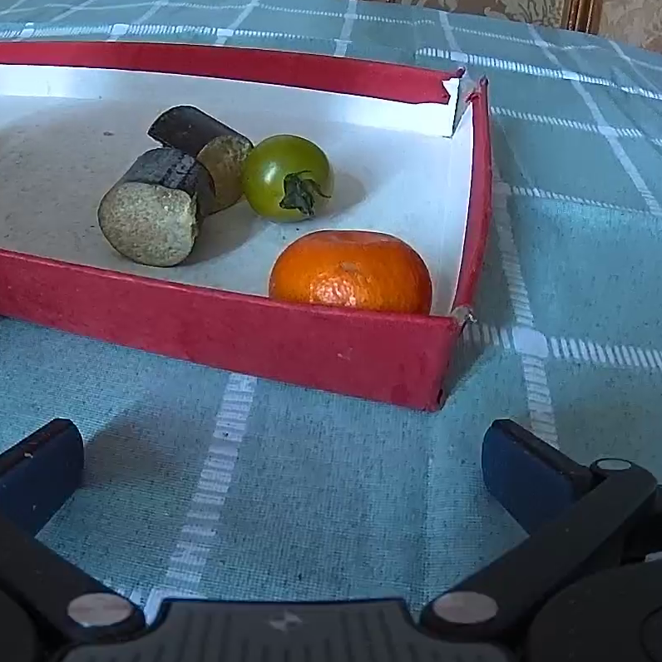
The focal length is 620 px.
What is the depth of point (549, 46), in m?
0.490
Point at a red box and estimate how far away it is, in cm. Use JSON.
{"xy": [32, 90], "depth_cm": 34.7}
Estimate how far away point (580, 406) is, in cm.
17.1
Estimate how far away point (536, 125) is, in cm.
34.3
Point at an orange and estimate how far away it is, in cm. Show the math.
Position in the image: (365, 269)
Edge pixels: (276, 261), (429, 276)
Span in pixels = √((429 - 276)² + (276 - 261)²) = 154 px
Real span ≈ 4.3 cm
Distance = focal length × real span / span in pixels = 620 × 4.3 / 154 = 17.3 cm
